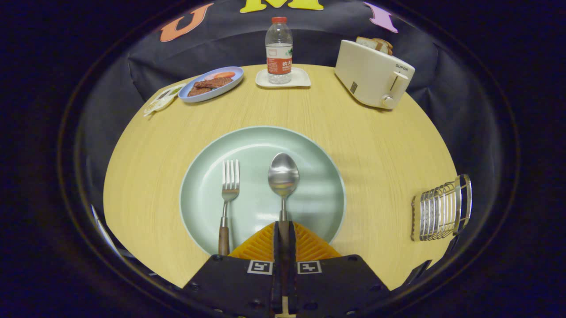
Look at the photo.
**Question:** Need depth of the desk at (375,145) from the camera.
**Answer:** 0.223 m

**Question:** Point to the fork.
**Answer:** (228,194)

